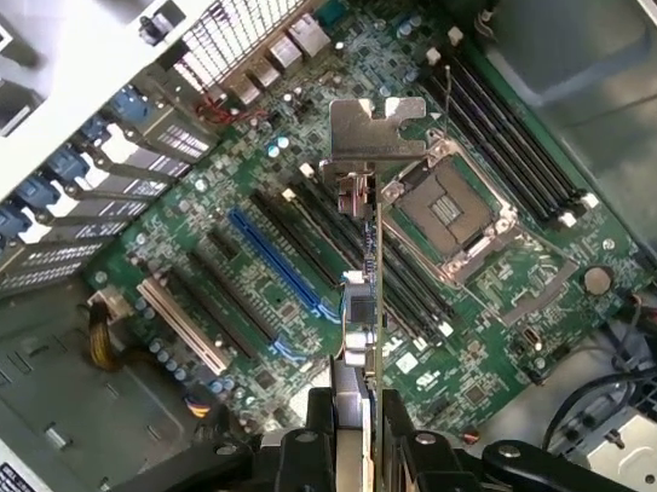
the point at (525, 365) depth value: 35.2 cm
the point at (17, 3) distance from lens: 34.4 cm
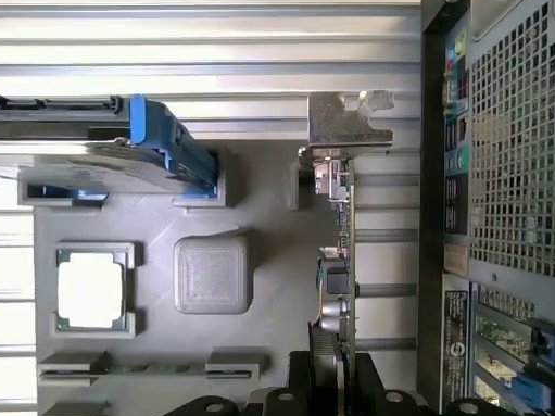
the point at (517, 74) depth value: 19.4 cm
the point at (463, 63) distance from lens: 25.8 cm
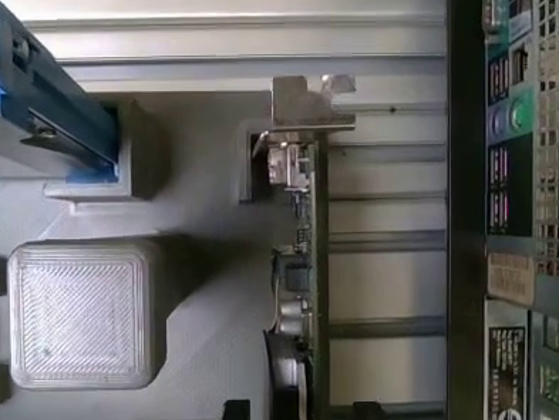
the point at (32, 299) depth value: 10.2 cm
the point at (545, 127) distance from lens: 19.5 cm
